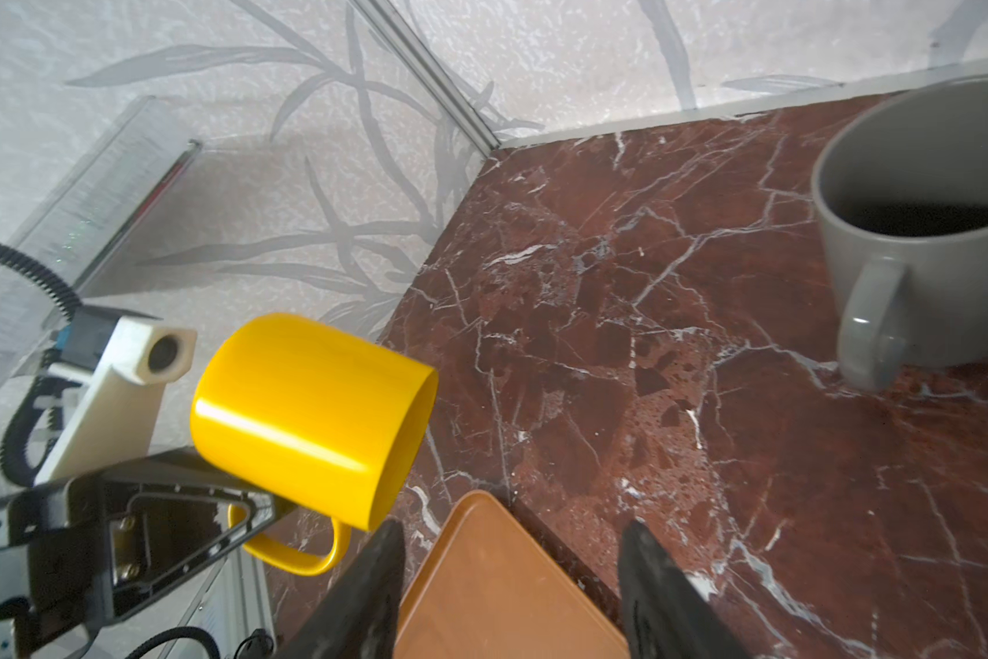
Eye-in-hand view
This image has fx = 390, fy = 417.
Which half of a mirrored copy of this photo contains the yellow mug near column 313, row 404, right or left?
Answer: right
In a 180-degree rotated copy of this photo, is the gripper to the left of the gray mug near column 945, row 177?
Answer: no
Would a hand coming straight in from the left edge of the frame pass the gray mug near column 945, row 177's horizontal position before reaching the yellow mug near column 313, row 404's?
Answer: no
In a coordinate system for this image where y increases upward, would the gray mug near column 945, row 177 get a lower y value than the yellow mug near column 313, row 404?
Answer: no
